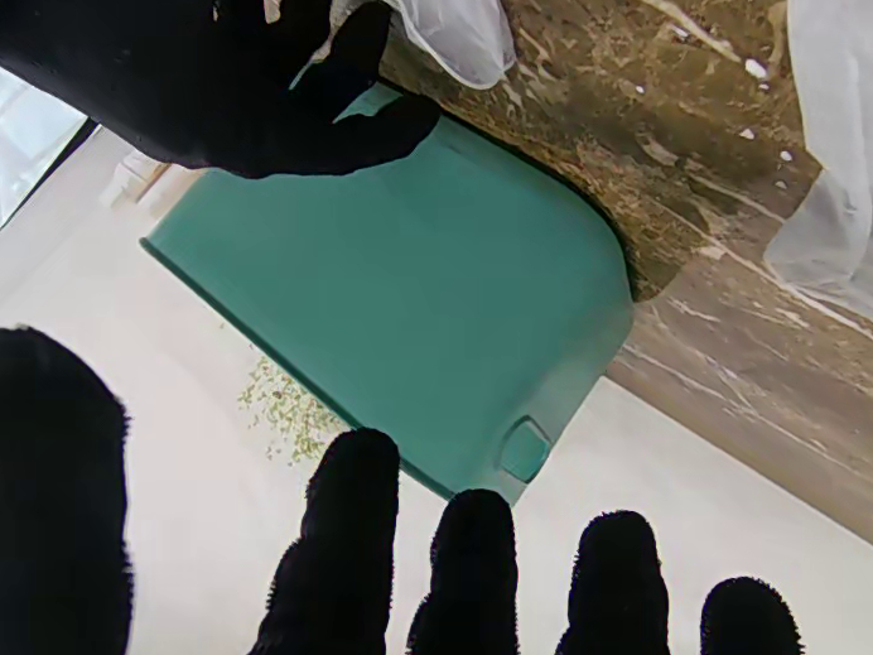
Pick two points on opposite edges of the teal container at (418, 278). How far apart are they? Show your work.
Real span ≈ 14.2 cm
Opposite edges: (312, 392), (507, 152)
Span in the image = sqrt((507 - 312)^2 + (392 - 152)^2) = 309 px
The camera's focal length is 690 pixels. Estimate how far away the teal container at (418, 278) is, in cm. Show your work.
Distance = focal length * real span / span in the image = 690 * 14.2 / 309 = 31.7 cm
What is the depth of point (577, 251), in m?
0.307
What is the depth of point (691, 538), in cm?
58.8
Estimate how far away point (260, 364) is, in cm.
82.3
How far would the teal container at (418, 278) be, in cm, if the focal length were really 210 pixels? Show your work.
Distance = focal length * real span / span in the image = 210 * 14.2 / 309 = 9.7 cm
